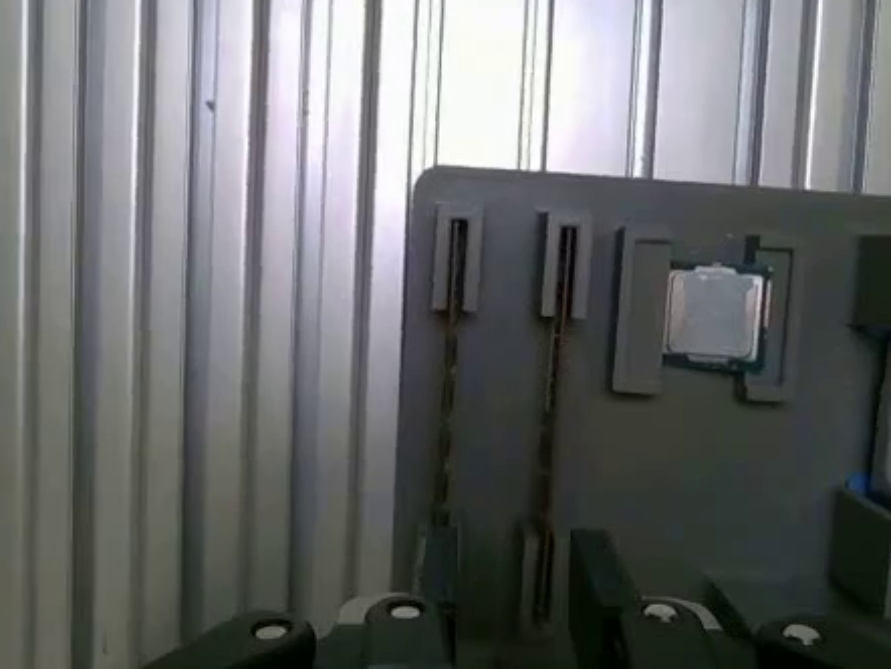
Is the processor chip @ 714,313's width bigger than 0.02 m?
yes

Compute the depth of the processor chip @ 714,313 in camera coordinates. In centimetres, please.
27.5 cm

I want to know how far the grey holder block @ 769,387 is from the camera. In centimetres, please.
27.6 cm

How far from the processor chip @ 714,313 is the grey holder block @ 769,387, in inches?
1.3 in

